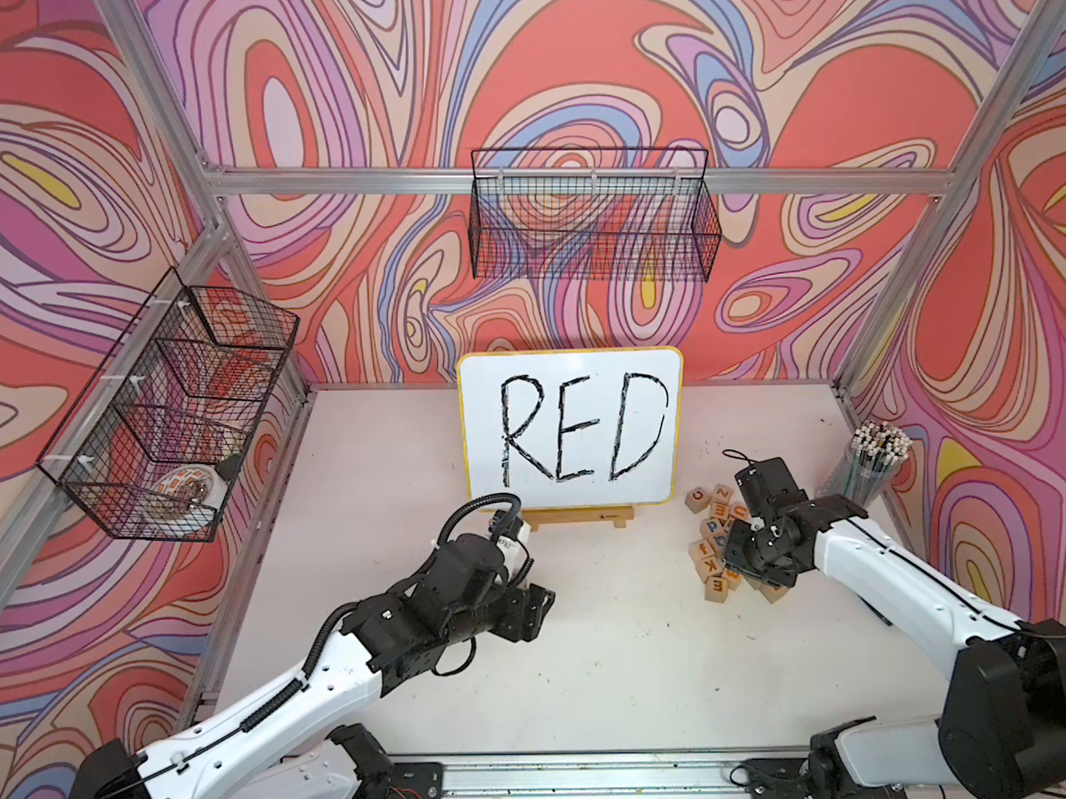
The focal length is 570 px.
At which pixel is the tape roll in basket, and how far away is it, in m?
(204, 484), 0.737 m
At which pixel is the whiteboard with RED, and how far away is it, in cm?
(542, 429), 91.4 cm
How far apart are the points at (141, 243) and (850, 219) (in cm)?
111.0
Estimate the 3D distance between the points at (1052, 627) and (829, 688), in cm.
44.5
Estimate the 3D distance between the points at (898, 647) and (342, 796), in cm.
81.4
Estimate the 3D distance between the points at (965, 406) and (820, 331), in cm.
32.8
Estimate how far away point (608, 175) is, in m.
0.890
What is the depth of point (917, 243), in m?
1.000
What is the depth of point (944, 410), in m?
0.952
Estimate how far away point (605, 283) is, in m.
1.090
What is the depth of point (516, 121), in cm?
87.6
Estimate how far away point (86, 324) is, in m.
0.692
